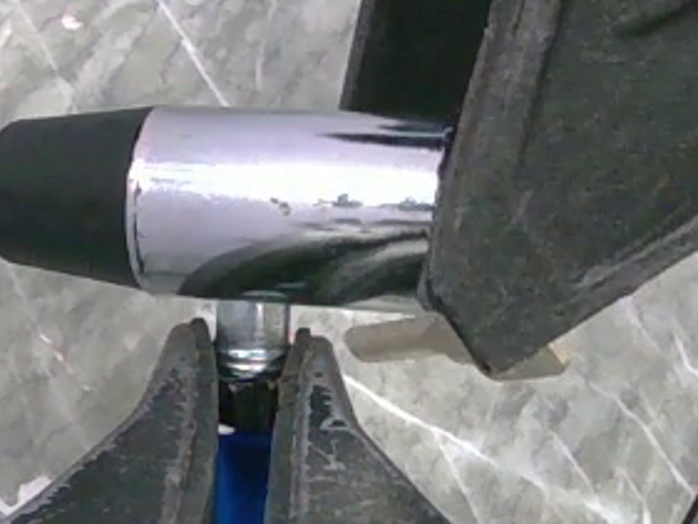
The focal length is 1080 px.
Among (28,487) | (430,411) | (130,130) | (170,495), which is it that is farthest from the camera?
(430,411)

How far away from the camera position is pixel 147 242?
0.127 m

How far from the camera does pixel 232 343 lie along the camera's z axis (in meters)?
0.130

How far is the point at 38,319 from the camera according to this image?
270 mm

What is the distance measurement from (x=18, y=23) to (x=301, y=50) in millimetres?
85

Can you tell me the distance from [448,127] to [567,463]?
0.180m

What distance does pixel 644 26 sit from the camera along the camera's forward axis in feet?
0.336

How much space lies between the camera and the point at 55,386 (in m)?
0.263

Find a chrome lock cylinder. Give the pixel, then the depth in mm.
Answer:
(279, 207), 124 mm

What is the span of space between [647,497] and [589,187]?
20.4 centimetres

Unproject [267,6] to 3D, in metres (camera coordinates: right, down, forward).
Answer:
(-0.026, -0.081, 0.337)

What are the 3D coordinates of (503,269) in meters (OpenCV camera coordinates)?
(0.015, 0.001, 0.107)

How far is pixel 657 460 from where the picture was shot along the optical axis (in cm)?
29.6

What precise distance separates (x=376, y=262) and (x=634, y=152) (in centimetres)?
3.2

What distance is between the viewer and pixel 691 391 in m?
0.309

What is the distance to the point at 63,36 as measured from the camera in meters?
0.312

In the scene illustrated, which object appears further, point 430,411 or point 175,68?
point 175,68

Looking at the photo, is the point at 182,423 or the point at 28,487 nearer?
the point at 182,423
